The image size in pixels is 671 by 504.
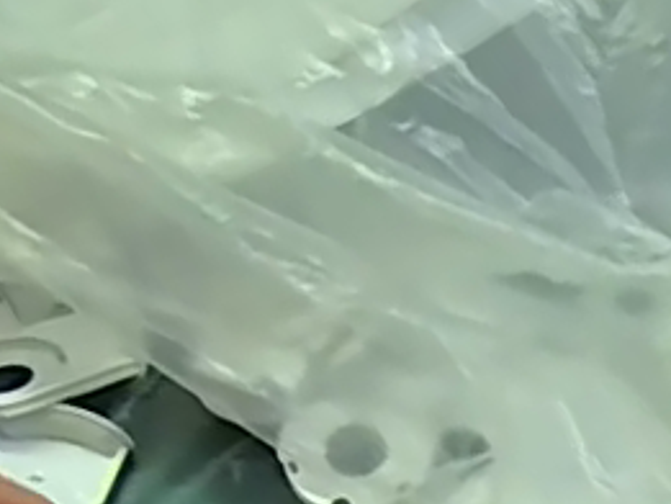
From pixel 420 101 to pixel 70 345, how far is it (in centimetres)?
17.1

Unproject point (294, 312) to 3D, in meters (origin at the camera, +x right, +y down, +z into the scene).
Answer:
(-0.016, 0.023, 0.538)

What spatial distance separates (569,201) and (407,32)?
9.2 cm

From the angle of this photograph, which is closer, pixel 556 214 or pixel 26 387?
pixel 556 214

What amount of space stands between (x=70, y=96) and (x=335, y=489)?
0.584 feet

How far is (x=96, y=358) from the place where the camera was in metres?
0.567

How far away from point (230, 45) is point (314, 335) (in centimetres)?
12.4

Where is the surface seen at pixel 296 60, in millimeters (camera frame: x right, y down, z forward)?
(-15, -75, 561)

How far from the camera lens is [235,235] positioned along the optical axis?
51.9cm

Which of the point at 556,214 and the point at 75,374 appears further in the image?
the point at 75,374

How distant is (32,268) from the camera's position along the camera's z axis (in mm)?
522

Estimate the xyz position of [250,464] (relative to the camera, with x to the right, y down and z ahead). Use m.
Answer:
(-0.033, 0.082, 0.550)

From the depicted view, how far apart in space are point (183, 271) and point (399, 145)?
0.094m

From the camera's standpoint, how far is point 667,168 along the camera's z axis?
0.540 meters

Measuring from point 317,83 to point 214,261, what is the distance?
8.4 cm

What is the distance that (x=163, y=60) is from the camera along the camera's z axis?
0.572 m

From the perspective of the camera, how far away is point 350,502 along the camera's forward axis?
0.516 meters

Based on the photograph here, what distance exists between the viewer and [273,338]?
54.1cm

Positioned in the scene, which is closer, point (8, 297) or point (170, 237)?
point (170, 237)

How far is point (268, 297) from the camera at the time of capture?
1.761 ft

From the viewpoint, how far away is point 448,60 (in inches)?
21.42
